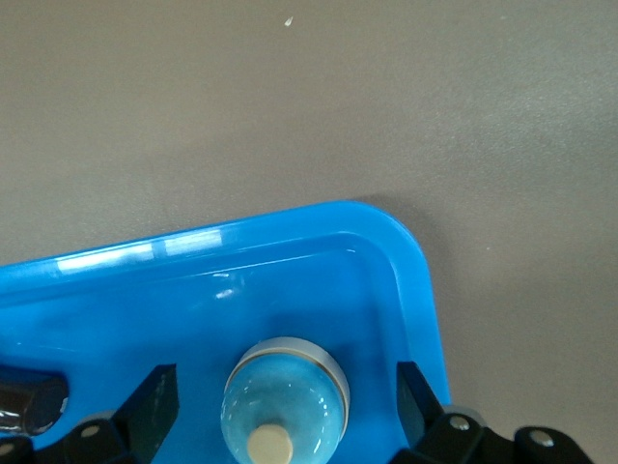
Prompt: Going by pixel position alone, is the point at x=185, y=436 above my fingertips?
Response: No.

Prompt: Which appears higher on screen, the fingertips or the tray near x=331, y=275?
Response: The tray near x=331, y=275 is higher in the photo.

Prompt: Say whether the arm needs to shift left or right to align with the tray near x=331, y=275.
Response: Right for the tray near x=331, y=275.

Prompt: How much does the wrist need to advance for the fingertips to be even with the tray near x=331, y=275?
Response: Close to 2.8 cm.

